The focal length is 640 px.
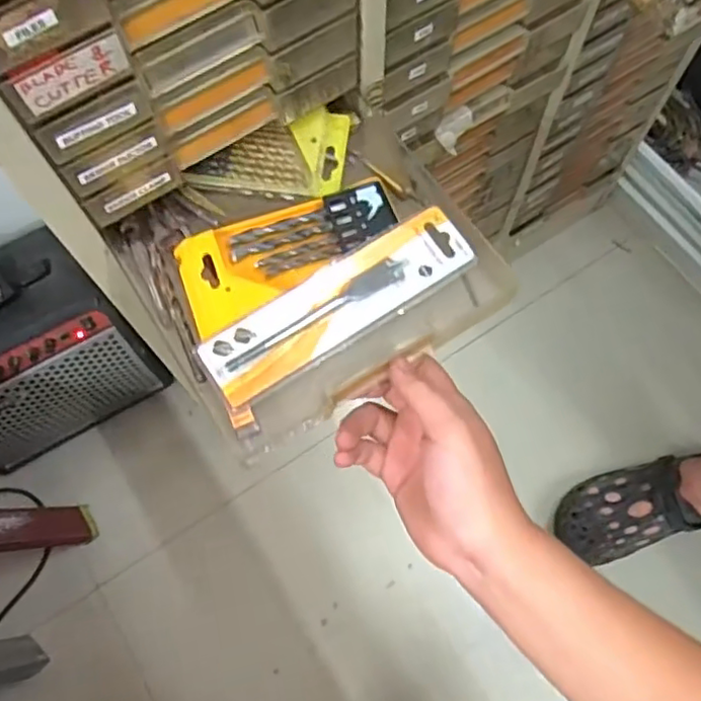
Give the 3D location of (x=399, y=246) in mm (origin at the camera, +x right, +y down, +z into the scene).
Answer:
(36, -77, 475)

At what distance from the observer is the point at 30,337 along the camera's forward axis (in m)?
0.85

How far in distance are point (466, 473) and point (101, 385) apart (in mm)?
734

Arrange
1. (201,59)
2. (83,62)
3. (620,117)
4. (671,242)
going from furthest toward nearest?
(671,242), (620,117), (201,59), (83,62)

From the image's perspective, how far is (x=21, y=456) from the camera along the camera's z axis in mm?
999

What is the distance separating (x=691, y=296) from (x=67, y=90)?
3.462 ft

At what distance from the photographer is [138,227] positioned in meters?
0.50

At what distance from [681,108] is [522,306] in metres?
0.58

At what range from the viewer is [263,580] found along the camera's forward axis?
0.94 meters

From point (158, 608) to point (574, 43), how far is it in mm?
906

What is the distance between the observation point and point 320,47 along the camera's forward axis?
466 millimetres

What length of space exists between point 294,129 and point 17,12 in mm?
232

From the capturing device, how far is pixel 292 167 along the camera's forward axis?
0.52 metres

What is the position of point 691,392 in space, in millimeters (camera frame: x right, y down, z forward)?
(565, 70, 1063)

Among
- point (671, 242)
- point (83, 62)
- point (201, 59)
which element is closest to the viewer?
point (83, 62)

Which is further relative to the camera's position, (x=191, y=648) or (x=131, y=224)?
(x=191, y=648)

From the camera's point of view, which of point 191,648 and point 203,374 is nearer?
point 203,374

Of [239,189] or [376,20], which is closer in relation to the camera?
[376,20]

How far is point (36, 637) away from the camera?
95.7cm

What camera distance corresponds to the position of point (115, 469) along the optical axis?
1.03m

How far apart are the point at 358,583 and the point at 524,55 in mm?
720

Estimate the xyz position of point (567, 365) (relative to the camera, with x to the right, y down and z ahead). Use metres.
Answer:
(0.370, 0.025, 1.092)

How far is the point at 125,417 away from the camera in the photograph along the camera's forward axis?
102.7cm
